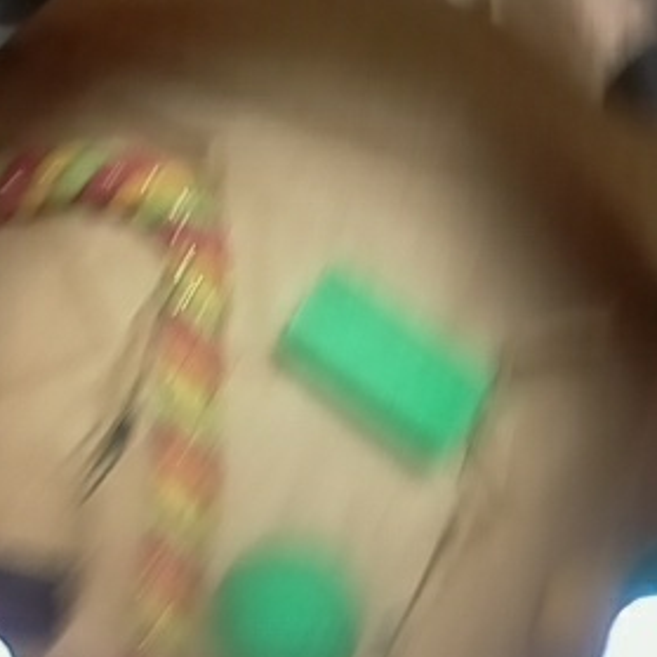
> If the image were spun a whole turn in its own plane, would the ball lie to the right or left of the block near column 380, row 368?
left
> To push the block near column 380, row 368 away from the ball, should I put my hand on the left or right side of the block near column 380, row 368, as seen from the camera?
left
